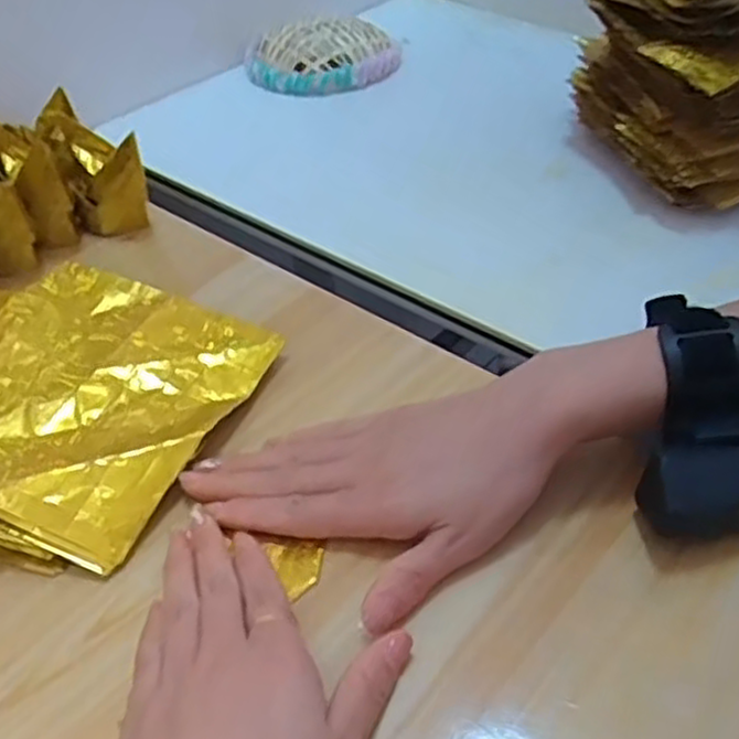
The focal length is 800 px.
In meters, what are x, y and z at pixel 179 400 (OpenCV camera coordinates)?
(-0.091, 0.016, 0.400)

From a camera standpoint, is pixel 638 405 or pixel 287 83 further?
pixel 287 83

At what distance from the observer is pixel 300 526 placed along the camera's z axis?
0.34 m

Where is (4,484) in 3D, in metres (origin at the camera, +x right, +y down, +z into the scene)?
(-0.153, 0.049, 0.356)

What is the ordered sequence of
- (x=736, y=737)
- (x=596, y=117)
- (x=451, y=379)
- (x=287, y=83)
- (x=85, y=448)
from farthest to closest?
(x=287, y=83)
(x=596, y=117)
(x=451, y=379)
(x=85, y=448)
(x=736, y=737)

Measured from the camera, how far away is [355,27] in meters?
0.66

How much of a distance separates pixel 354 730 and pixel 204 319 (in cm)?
23.9

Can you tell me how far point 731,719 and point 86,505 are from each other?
0.27 meters

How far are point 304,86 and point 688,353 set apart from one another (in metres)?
0.44

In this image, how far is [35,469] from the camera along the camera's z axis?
36.0 centimetres

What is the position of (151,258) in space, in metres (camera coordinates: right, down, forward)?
(-0.138, -0.070, 0.537)

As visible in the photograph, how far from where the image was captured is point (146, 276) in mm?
532

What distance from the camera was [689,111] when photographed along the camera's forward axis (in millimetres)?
459

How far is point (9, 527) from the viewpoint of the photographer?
352 mm

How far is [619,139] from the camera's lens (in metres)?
0.51

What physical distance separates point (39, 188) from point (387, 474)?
30.8cm

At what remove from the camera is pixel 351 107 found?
656 millimetres

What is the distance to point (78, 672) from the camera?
1.053 ft

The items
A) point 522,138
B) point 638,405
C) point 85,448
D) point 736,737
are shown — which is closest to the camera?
point 736,737

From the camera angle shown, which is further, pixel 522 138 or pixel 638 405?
pixel 522 138

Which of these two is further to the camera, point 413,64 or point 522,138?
point 413,64

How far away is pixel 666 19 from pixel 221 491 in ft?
1.22

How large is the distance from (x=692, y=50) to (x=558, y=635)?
34.1cm
